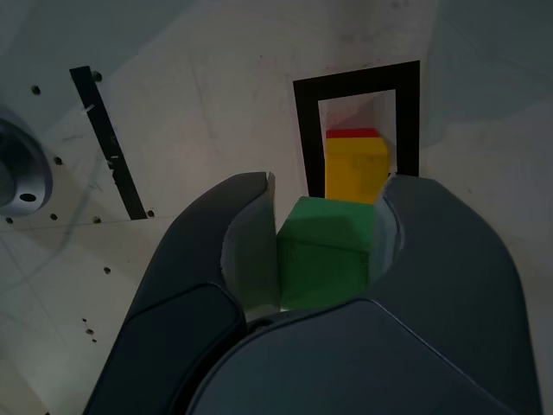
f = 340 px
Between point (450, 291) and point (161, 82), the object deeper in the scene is point (161, 82).
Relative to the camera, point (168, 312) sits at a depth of 6.9 centimetres.
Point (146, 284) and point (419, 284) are 5.8 centimetres apart.
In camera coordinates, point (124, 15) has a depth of 26.7 centimetres.
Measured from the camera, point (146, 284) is 7.6 centimetres away.
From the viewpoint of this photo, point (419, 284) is 6.5 centimetres away.
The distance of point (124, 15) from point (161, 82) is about 5.5 centimetres.
